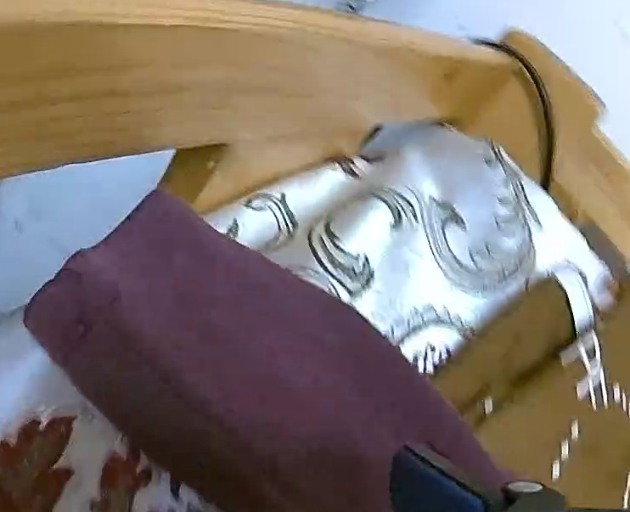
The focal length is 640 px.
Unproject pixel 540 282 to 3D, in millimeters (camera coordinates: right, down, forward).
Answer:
(108, 11, 287)

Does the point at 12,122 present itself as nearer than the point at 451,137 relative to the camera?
Yes

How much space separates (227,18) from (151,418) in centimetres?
11.7

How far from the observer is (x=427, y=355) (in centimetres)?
25.1

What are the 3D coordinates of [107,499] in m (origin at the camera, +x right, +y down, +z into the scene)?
(-0.053, 0.065, 0.151)

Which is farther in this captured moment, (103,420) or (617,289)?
(617,289)

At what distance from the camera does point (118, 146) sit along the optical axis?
17.7 centimetres

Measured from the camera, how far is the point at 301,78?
0.225m

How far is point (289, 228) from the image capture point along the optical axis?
0.846 ft

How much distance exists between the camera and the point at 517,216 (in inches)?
13.14

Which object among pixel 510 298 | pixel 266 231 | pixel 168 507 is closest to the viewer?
pixel 168 507

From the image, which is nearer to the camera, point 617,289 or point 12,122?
point 12,122

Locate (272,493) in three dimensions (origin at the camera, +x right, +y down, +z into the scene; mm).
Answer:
(-10, 68, 171)

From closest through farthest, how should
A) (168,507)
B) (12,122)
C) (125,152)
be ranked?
(12,122) < (168,507) < (125,152)

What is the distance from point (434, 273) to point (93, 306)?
0.521ft

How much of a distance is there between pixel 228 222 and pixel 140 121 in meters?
0.080

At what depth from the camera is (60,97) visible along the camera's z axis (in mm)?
142

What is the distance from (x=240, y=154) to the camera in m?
0.236

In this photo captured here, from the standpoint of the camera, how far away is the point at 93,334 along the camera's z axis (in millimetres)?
175

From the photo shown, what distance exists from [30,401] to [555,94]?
1.372 feet

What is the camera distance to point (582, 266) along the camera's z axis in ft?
1.011

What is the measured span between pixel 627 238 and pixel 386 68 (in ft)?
0.935
